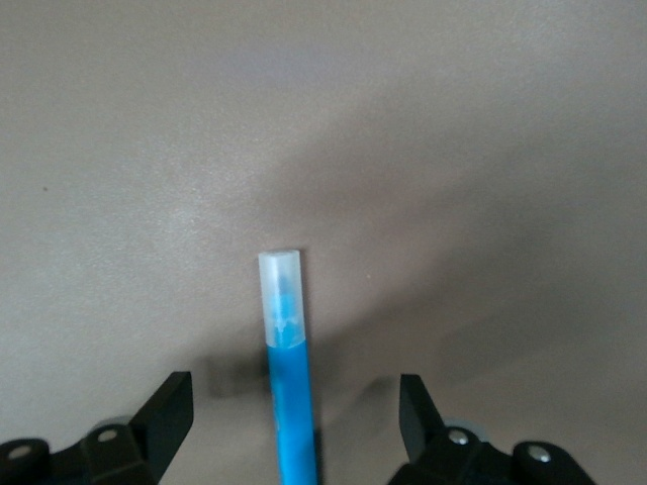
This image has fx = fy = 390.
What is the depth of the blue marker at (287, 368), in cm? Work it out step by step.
True size ≈ 1.5 cm
Endpoints: (269, 370), (308, 366)
Apparent size = √((308 − 269)² + (370 − 366)²) = 39 px
Depth = focal length × true size / apparent size = 390 × 1.5 / 39 = 15.0 cm
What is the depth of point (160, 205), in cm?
15.4
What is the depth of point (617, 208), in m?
0.15
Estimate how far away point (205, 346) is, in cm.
16.0
